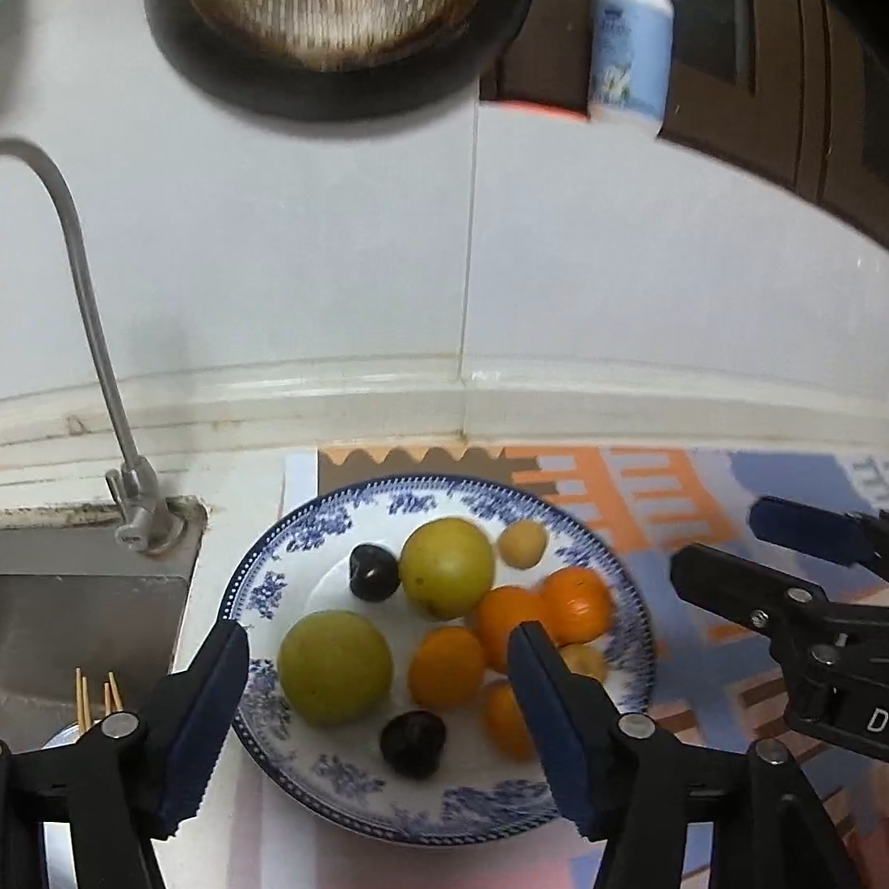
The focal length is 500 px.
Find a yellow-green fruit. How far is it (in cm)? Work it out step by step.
Pixel: (448, 559)
Endpoints: (415, 605), (478, 528)
Size in pixels = sqrt((478 - 415)^2 + (605 - 528)^2) = 99 px
True size ≈ 4.7 cm
Distance = focal length * true size / size in pixels = 500 * 4.7 / 99 = 23.7 cm
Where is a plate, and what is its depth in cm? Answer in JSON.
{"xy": [484, 796], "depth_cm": 17.0}
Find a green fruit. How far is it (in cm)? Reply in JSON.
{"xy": [336, 661], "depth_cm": 18.8}
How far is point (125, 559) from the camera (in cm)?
30.2
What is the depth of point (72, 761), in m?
0.06
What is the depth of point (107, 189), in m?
0.24
